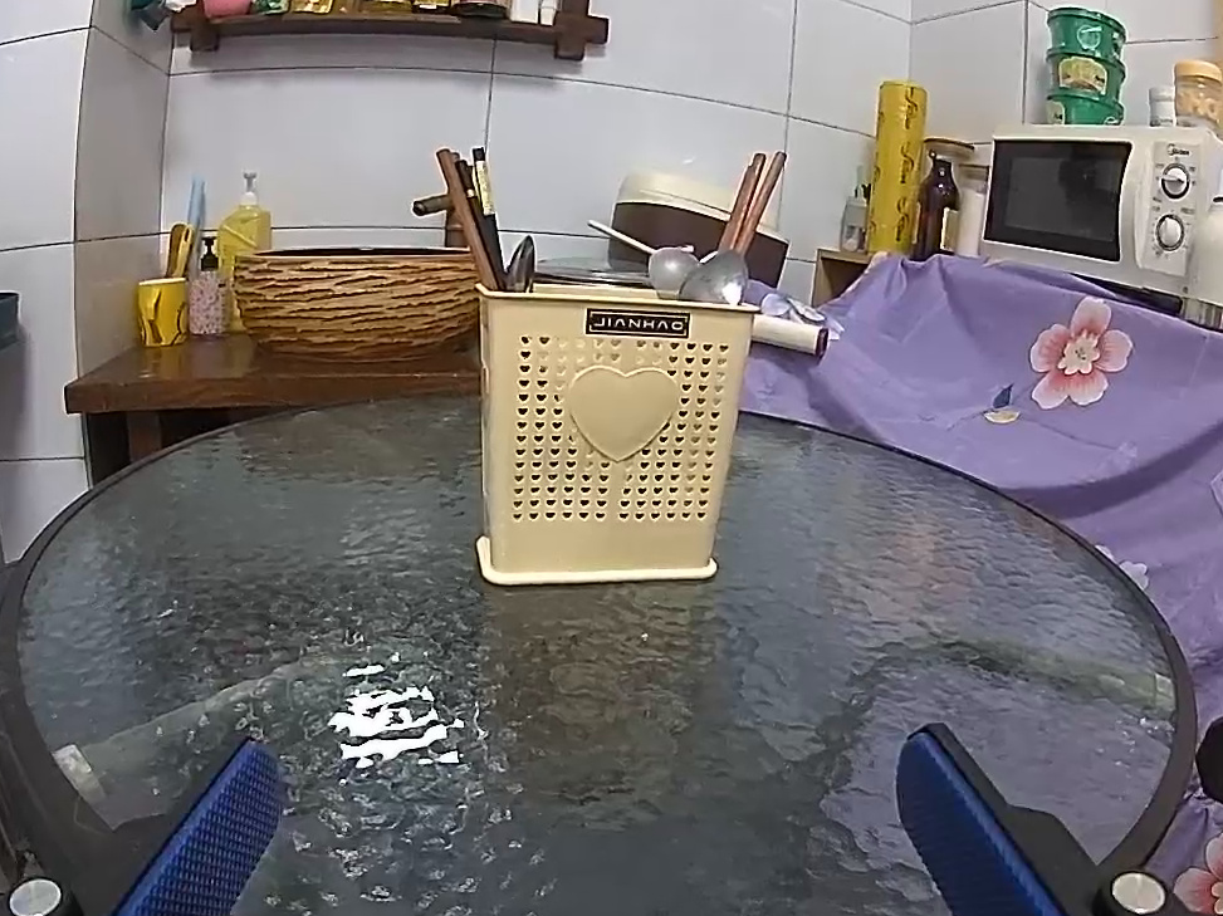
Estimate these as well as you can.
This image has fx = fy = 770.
**Question:** Which way across the photo must the cream perforated utensil holder near <608, 390> be dragged so that it reaches the microwave near <1105, 202>? Answer right or left.
**Answer:** Right

**Question:** What should the robot do to move the microwave near <1105, 202> to where the wicker basket near <323, 304> is? Give the distances along the camera's left/right, up/down and forward/back. (Unit: inches) No need to be exact.
**Answer:** Left 43 inches, down 7 inches, forward 2 inches

**Question:** The microwave near <1105, 202> remains still. In the picture, must the cream perforated utensil holder near <608, 390> travel down or up to get to it?
**Answer:** Up

